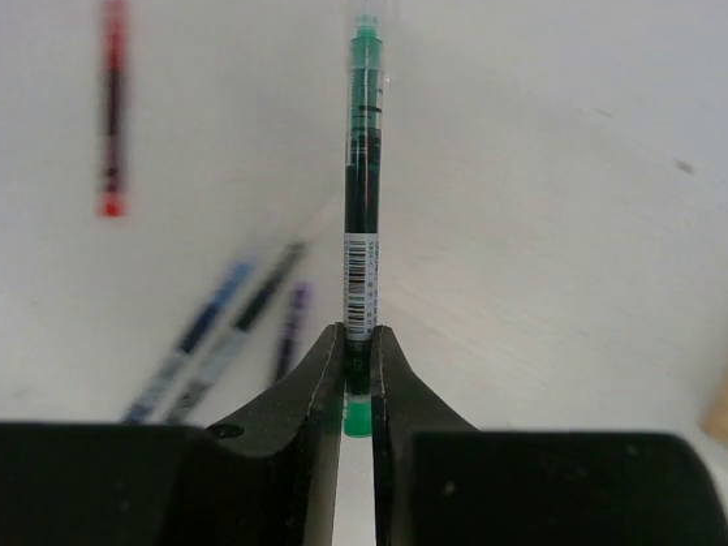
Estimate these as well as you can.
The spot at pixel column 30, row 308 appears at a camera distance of 26.0 centimetres.
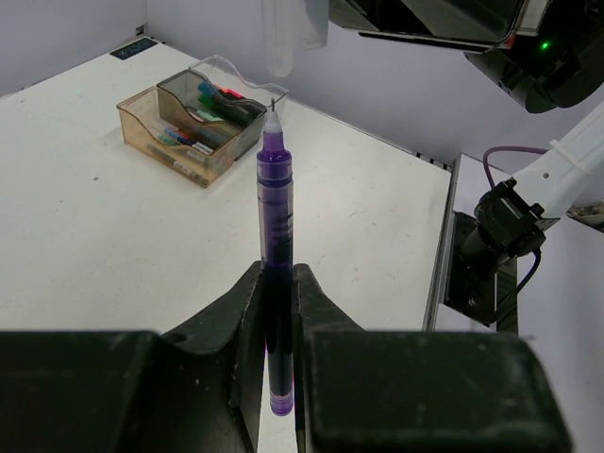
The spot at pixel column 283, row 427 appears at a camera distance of 36.3 centimetres.
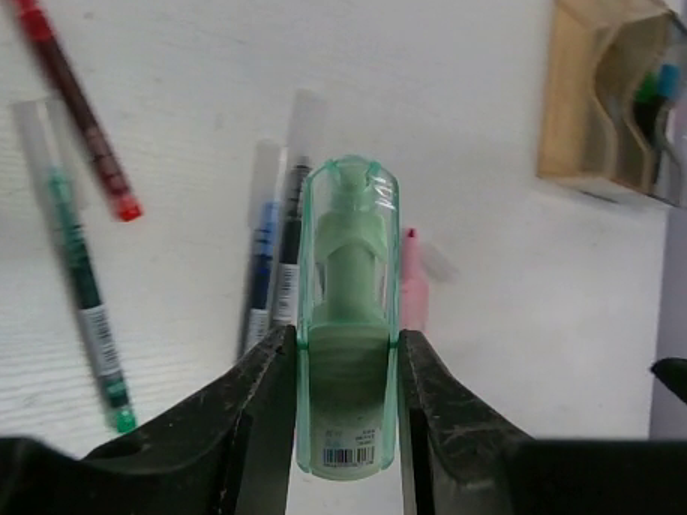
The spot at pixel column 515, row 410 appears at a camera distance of 49.0 centimetres.
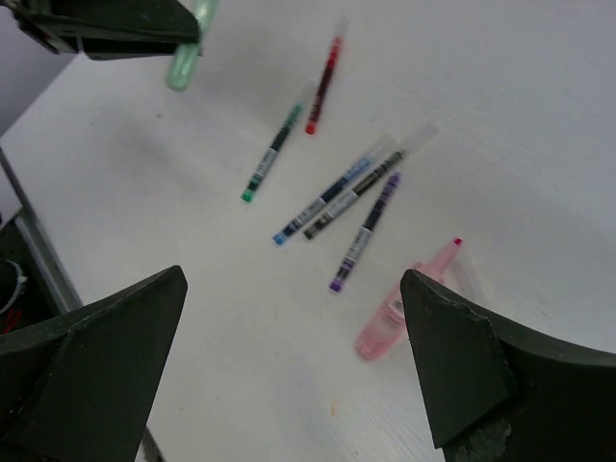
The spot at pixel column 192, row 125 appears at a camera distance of 44.4 centimetres.
